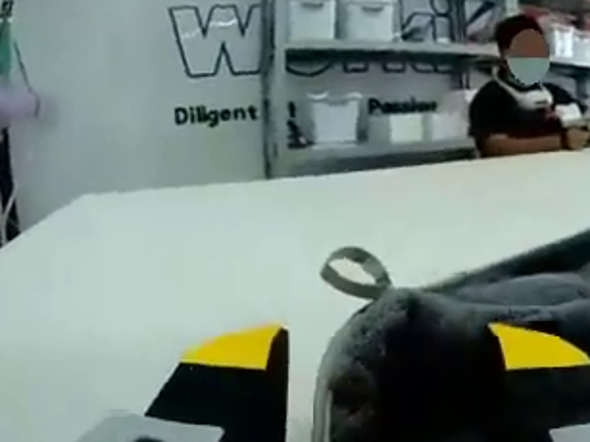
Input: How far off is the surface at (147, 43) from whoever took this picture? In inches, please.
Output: 89.3 in
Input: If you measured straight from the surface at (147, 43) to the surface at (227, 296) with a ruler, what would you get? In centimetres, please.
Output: 239.5 cm
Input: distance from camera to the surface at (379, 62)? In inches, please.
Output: 104.0 in
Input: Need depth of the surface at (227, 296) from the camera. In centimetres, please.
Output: 35.4 cm
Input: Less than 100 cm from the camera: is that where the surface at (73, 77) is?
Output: No
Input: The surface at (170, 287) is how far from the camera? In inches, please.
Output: 14.9 in
